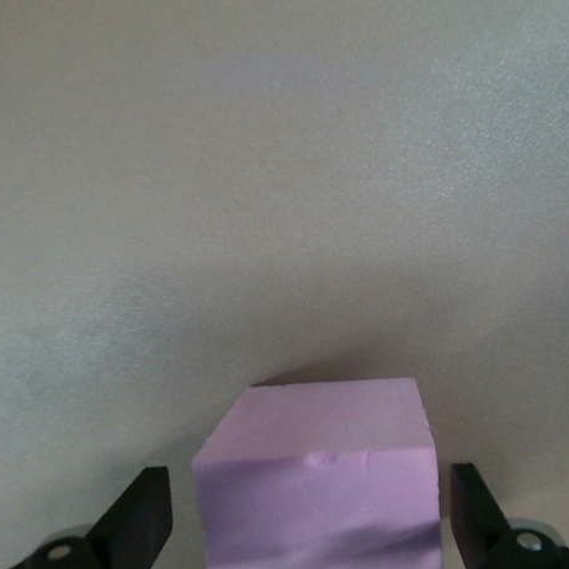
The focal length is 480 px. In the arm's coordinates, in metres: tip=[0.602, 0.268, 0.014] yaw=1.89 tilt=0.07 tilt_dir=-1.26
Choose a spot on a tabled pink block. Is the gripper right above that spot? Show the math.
Tabled pink block: pixel (322, 493)
Spot straight below the gripper: (311, 470)
Gap right in the picture ≈ 0.009 m
Gap up in the picture ≈ 0.018 m (measured in the arm's xy plane; from this camera angle, the point appears below the landing spot)
Picture right, in the arm's axes = (cos(yaw), sin(yaw)) = (cos(1.89), sin(1.89)) = (-0.314, 0.949)
Picture up, in the arm's axes = (-sin(yaw), cos(yaw)) = (-0.949, -0.314)
Move = gap right · picture right + gap up · picture up = 0.009 · (-0.314, 0.949) + 0.018 · (-0.949, -0.314) = (-0.020, 0.003) m
Target = tip + move = (0.602, 0.268) + (-0.020, 0.003) = (0.582, 0.271) m
Length of the move = √((-0.020)² + 0.003²) = 0.02022 m
Lined up (within 0.02 m)? 0.02022 ≥ 0.02, so no
